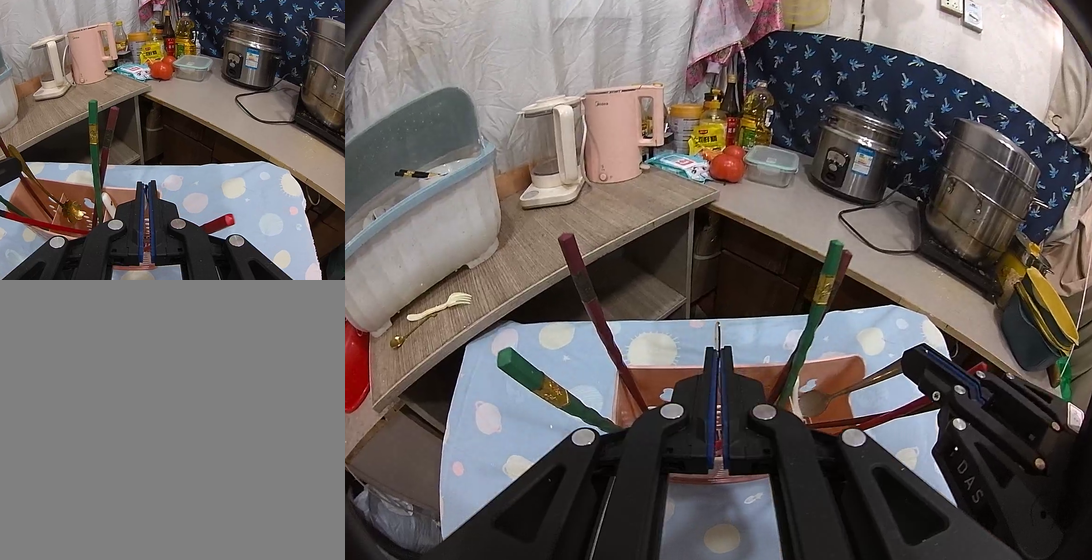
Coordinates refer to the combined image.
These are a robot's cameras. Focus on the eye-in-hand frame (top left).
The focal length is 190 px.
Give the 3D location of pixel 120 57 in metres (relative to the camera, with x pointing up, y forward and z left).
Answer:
(0.390, 0.794, 0.233)

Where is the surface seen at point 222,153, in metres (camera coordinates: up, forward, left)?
(-0.046, 0.633, -0.171)

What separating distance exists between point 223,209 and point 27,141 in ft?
1.623

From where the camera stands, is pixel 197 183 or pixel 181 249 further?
pixel 197 183

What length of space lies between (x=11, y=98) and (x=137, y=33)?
638mm

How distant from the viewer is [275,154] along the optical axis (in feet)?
1.370

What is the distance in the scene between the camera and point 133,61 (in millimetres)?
848

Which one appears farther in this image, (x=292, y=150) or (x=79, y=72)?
(x=79, y=72)

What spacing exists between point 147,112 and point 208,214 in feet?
1.975

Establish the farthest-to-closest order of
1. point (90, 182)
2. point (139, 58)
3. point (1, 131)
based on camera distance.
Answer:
point (139, 58)
point (1, 131)
point (90, 182)

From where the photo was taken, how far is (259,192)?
13.17 inches

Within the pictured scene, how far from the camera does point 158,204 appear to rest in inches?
3.79

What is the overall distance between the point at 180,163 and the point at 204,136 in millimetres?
241

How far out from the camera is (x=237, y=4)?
753 millimetres

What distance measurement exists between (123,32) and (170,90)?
458 millimetres

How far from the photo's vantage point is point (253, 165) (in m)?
0.397

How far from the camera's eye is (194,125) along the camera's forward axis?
73.3cm

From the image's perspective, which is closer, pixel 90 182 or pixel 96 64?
pixel 90 182

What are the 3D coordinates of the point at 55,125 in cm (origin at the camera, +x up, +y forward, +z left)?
(4.2, 44.3, 32.0)

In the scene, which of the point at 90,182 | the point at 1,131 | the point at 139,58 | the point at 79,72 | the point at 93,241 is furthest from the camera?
the point at 139,58

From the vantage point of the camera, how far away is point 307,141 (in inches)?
18.15

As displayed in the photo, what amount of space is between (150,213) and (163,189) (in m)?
0.270

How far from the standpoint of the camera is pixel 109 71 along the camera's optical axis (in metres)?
0.767
